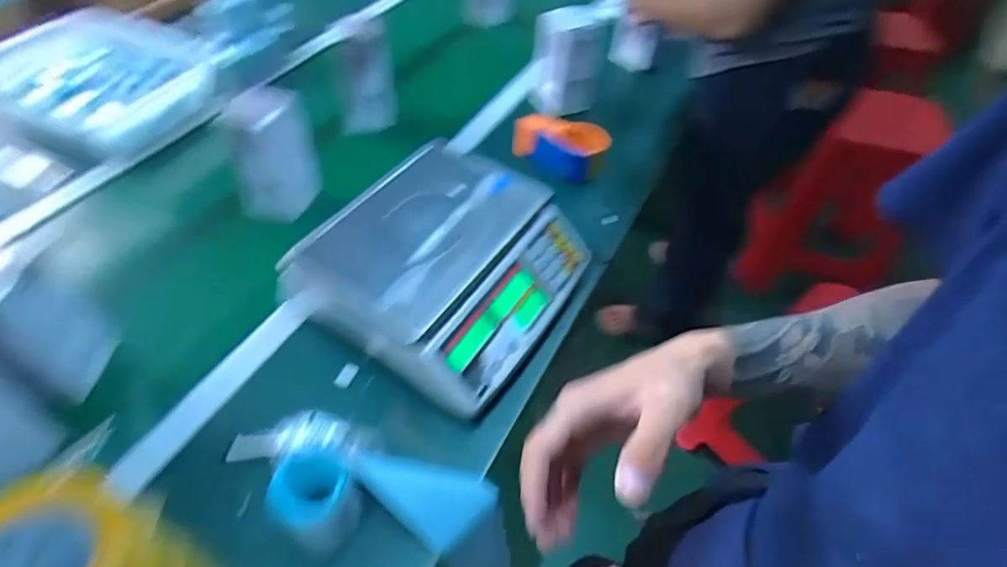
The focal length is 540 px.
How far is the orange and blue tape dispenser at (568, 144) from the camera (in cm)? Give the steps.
Edge pixels: (513, 129), (611, 144)
Physical size ~ 16.4 cm
Size in the image = sqrt((611 - 513)**2 + (144 - 129)**2) = 99 px
Depth = focal length * physical size / size in the image = 540 * 16.4 / 99 = 89.5 cm
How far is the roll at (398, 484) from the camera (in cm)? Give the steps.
Edge pixels: (266, 494), (502, 517)
Physical size ~ 23.6 cm
Size in the image = sqrt((502 - 266)**2 + (517 - 494)**2) = 237 px
Depth = focal length * physical size / size in the image = 540 * 23.6 / 237 = 53.8 cm
